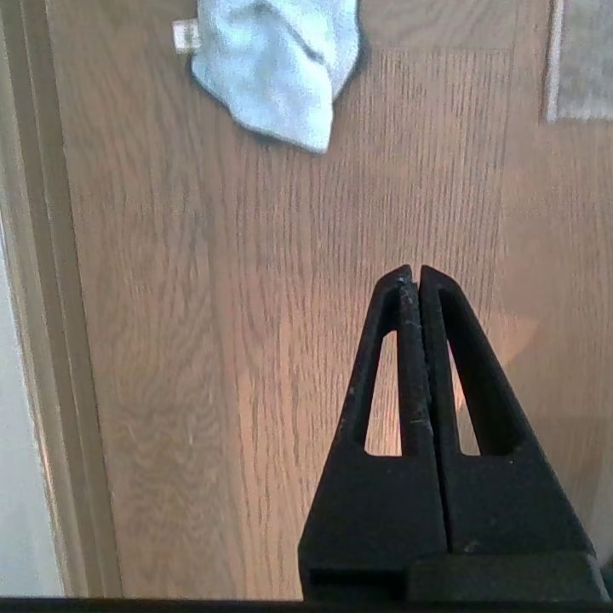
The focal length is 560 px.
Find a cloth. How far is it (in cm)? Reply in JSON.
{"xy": [278, 52], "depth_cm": 39.0}
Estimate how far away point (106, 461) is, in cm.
55.4
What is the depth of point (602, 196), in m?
0.48
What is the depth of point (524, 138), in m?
0.46
